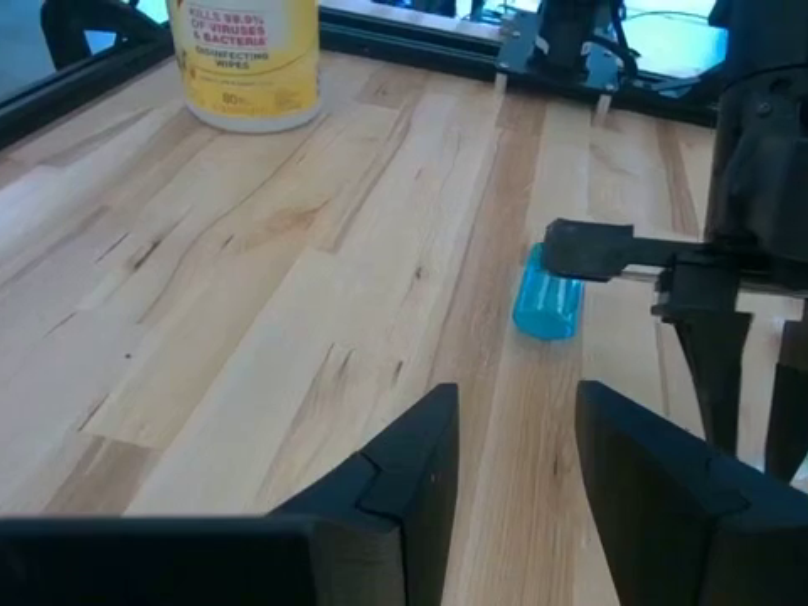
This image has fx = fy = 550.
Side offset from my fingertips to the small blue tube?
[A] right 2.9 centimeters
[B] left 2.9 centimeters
A
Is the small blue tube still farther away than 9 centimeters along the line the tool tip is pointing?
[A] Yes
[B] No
A
